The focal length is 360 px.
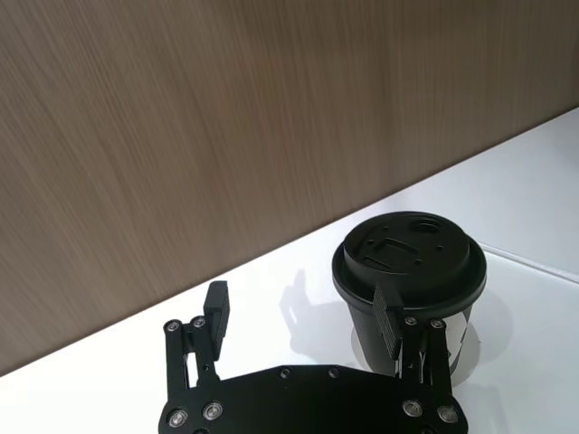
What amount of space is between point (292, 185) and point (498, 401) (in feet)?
0.892

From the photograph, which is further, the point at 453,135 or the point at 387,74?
the point at 453,135

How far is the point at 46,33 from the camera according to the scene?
259 millimetres

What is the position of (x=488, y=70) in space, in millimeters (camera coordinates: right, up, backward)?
(268, 200, -474)

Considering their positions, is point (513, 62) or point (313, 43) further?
point (513, 62)

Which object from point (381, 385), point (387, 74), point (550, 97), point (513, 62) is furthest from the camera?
point (550, 97)

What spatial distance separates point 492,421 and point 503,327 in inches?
3.10

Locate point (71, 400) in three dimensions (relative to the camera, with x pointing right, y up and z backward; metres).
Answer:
(-0.184, -0.155, -0.300)

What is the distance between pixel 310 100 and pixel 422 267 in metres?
0.244

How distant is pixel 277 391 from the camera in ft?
0.366

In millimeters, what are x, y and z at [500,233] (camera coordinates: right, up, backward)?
(219, -16, -365)

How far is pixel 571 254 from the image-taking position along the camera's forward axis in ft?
1.054

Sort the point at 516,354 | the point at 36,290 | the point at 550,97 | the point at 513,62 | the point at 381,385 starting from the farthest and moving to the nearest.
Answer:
1. the point at 550,97
2. the point at 513,62
3. the point at 36,290
4. the point at 516,354
5. the point at 381,385

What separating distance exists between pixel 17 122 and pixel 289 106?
9.21 inches

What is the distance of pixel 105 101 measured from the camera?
0.292 meters

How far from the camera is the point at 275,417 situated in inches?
4.08

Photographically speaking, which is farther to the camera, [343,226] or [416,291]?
[343,226]

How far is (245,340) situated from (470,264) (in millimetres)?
204

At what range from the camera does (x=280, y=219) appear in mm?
418

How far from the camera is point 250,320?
0.337 metres

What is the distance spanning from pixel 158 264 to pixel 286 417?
11.74 inches

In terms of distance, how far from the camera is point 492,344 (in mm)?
260

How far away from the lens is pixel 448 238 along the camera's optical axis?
8.14 inches
